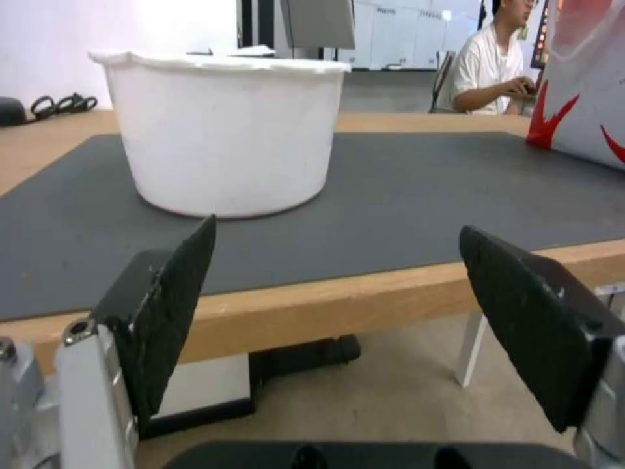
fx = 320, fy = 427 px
From the camera, how far is the spot at (36,267)? (in millimetres) -> 190 mm
From the camera, how far is the spot at (124,36)? (in millimetres) -> 665 mm
From the camera, how far is the spot at (509,42)? (in millimetres) -> 2060 mm
From the camera, how far is the spot at (163,443)? (in millimetres) -> 971 mm
